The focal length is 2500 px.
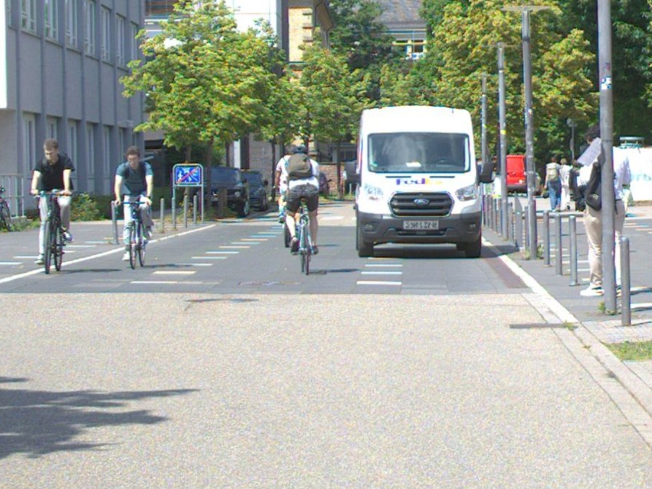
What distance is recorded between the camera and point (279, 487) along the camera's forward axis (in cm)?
1170

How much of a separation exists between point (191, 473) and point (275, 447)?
1.14 metres

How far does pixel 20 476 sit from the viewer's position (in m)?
12.2

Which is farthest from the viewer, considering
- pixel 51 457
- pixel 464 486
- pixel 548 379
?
pixel 548 379

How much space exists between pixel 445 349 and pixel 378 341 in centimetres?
87

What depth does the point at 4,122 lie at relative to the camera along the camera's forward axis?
231 ft

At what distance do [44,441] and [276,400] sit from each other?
2.32 metres

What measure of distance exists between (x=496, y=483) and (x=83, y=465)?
216 centimetres

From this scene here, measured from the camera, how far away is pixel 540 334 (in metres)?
21.5

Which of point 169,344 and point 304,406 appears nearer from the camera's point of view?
point 304,406

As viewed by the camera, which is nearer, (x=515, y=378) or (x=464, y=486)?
(x=464, y=486)

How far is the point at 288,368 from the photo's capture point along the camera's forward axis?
18.1 metres

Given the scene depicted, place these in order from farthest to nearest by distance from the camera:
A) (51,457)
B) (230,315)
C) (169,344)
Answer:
(230,315)
(169,344)
(51,457)

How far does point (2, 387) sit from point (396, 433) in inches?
148

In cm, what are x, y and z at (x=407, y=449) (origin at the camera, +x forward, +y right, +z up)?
(1327, 43, -108)

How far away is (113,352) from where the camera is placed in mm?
19665

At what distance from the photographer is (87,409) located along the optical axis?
15.3 m

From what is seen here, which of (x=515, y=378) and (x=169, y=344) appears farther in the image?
(x=169, y=344)

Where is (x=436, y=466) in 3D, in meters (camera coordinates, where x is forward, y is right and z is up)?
(12.60, 0.56, -1.11)

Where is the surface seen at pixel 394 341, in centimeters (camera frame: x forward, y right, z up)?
(2079, 57, -80)

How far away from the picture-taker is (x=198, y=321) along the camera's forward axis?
76.7 feet

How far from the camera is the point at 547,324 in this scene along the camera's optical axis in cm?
2295

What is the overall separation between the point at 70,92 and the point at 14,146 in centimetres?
650
